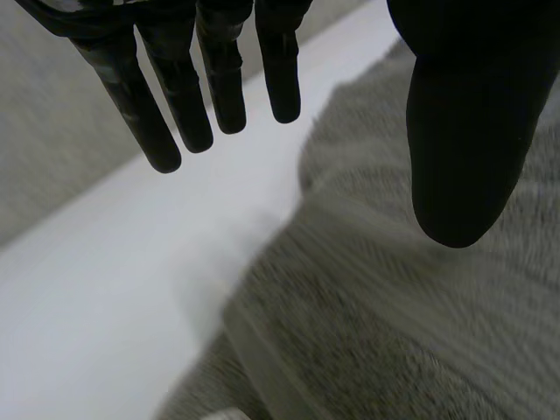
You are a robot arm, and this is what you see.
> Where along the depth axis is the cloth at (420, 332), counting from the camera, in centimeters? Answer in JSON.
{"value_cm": 15.8}
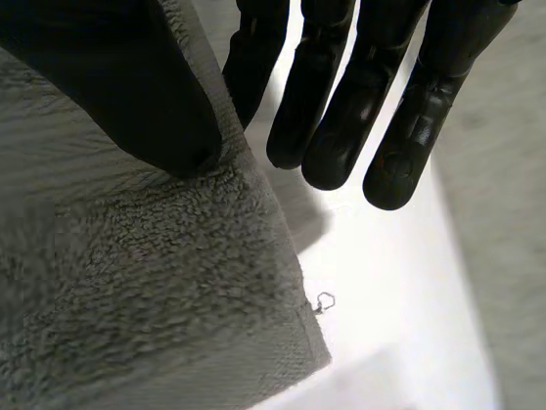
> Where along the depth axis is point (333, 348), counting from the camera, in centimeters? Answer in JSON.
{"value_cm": 29.8}
